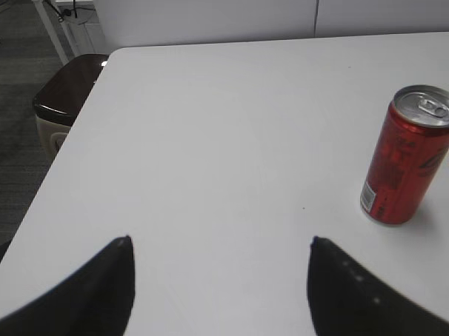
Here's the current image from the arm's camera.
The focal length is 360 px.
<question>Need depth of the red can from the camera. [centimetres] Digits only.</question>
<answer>30.3</answer>
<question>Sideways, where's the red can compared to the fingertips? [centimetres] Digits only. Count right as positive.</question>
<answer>+16.2</answer>
